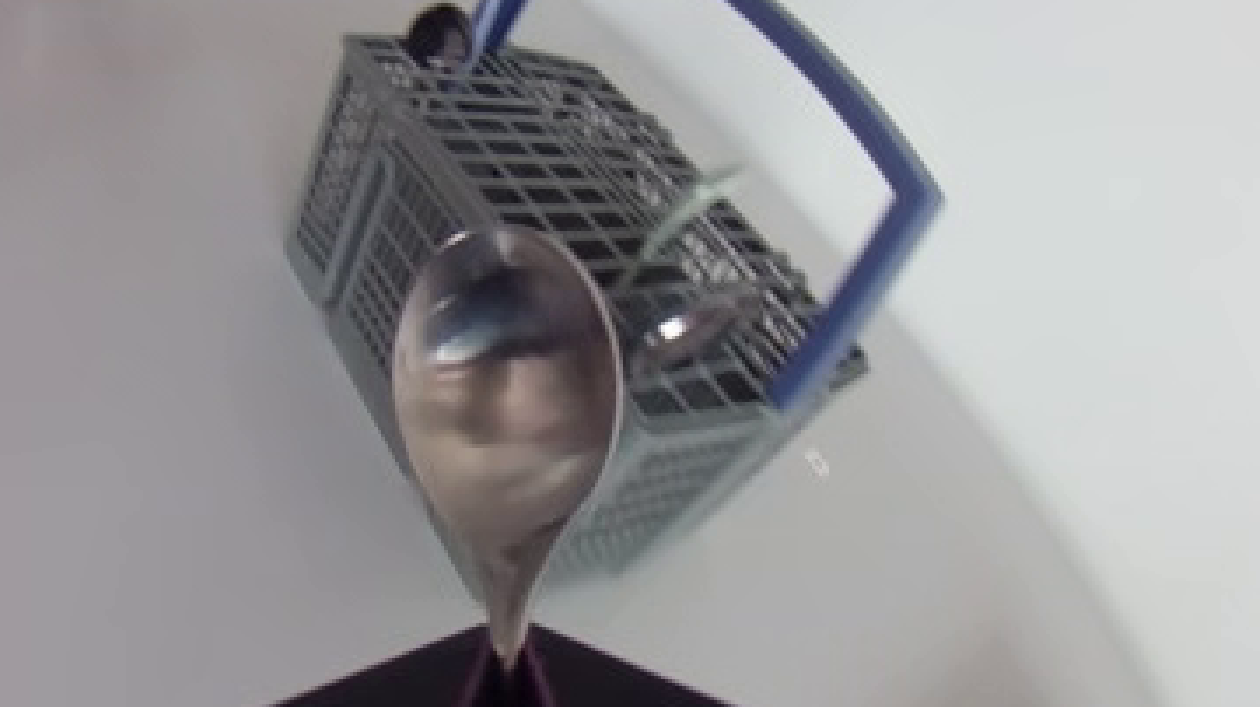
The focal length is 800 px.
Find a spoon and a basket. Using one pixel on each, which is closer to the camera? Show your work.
Spoon: pixel (505, 348), depth ≈ 8.9 cm
Basket: pixel (491, 141), depth ≈ 28.9 cm
Compare the depths: 8.9 < 28.9
Answer: spoon
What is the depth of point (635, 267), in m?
0.269
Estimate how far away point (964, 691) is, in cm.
39.6
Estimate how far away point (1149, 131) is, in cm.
45.3
